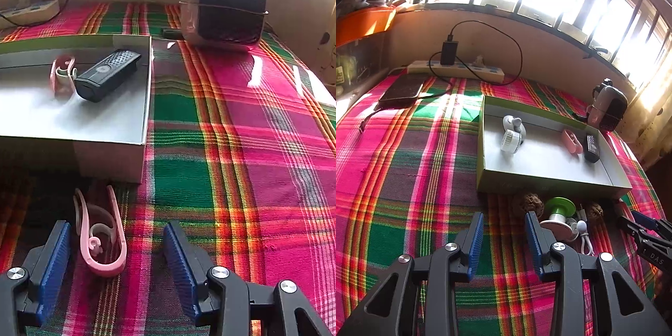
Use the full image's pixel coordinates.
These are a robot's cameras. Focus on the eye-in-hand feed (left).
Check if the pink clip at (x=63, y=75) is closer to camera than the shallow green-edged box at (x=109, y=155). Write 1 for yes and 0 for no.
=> 0
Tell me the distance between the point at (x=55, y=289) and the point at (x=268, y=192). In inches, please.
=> 5.6 in.
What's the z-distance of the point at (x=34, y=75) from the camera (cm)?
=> 20.5 cm.
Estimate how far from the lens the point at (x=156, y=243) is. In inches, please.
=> 4.9 in.
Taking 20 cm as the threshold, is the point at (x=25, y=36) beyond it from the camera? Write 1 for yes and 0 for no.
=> 1
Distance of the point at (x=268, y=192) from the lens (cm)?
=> 15.7 cm.
